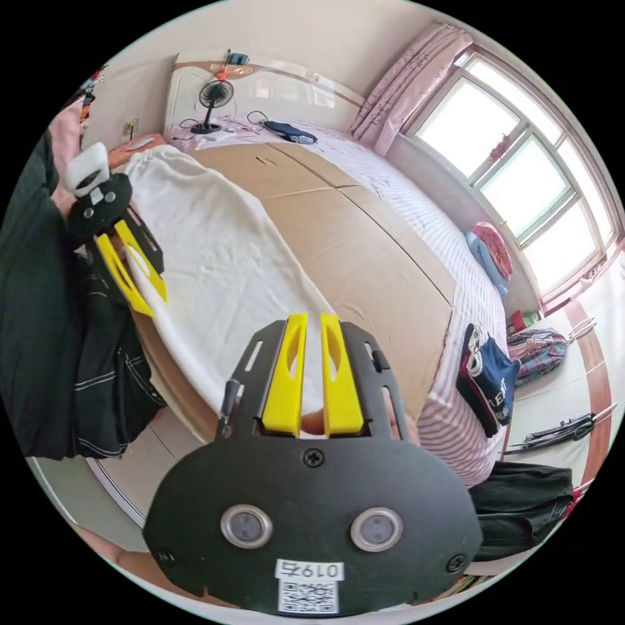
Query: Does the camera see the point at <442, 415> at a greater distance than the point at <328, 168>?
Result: Nope.
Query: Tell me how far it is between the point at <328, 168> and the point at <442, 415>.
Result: 136.7 cm.
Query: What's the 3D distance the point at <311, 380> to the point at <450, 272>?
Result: 114.5 cm.
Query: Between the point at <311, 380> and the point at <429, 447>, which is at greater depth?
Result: The point at <429, 447>.
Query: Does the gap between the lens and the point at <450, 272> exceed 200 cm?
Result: Nope.
